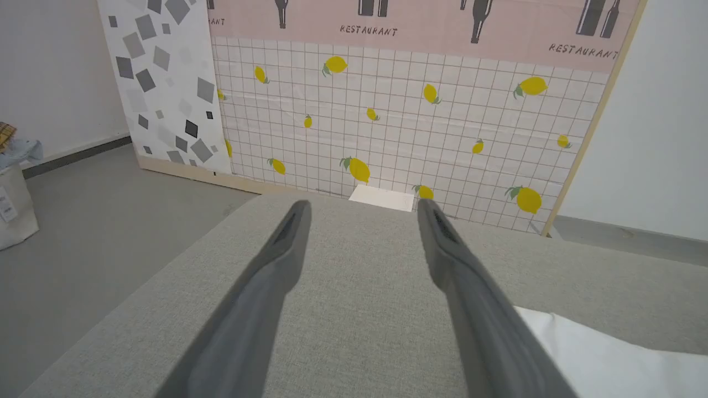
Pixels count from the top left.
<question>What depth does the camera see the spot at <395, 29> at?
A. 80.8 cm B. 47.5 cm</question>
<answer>A</answer>
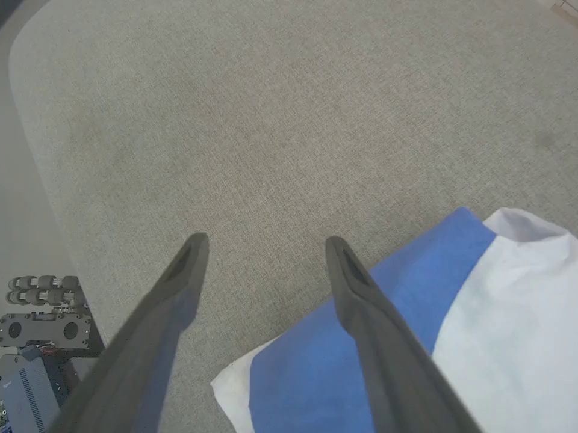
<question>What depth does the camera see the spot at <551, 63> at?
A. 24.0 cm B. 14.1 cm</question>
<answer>A</answer>
